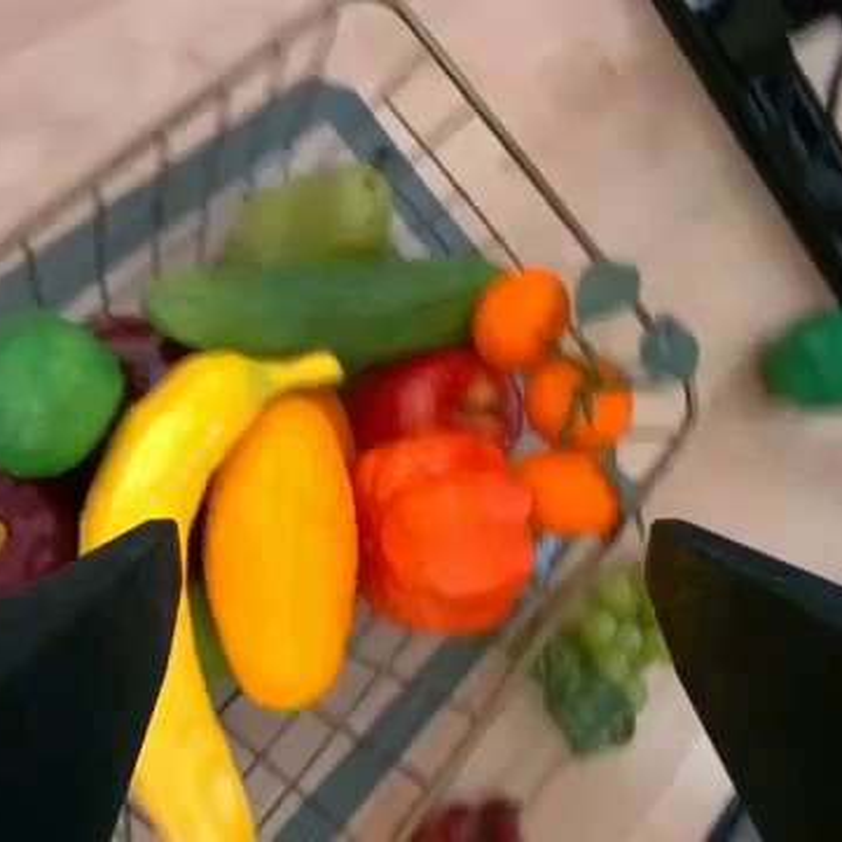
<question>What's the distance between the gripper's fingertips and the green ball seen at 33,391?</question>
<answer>14.6 cm</answer>
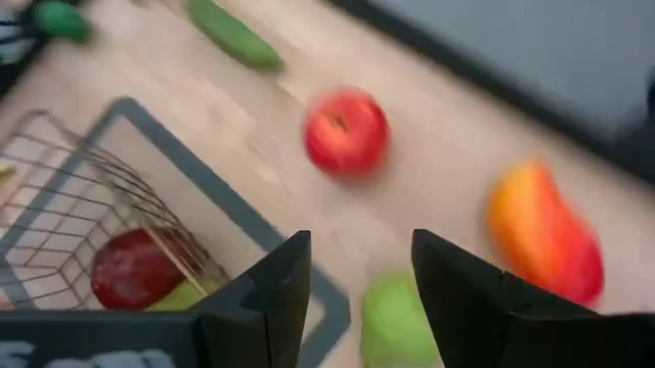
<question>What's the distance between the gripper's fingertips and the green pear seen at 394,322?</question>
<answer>16.3 cm</answer>
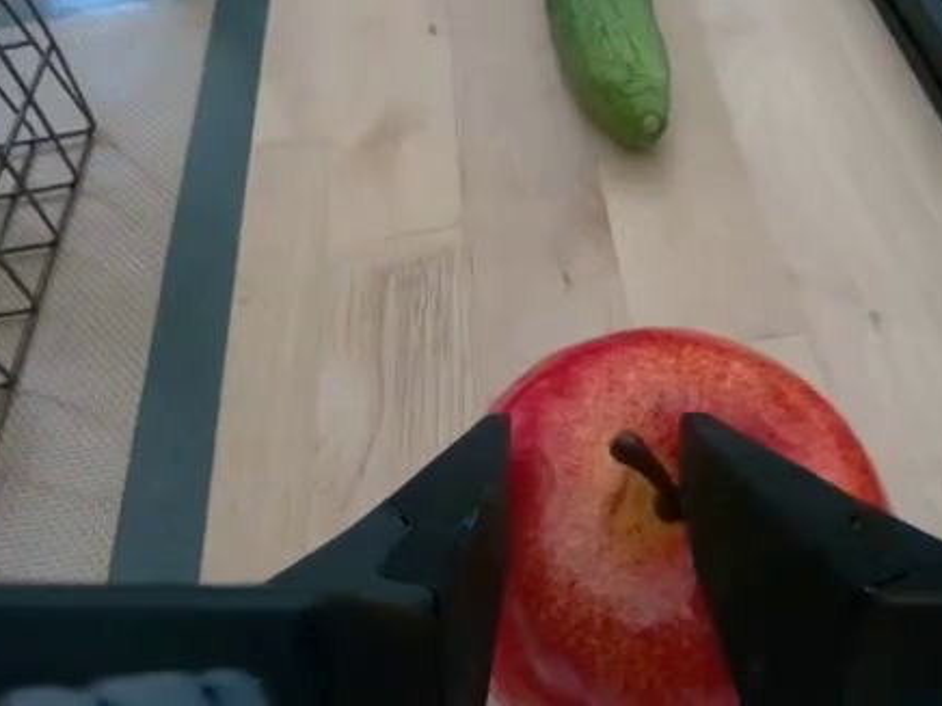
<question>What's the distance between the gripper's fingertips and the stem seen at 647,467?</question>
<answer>1.0 cm</answer>
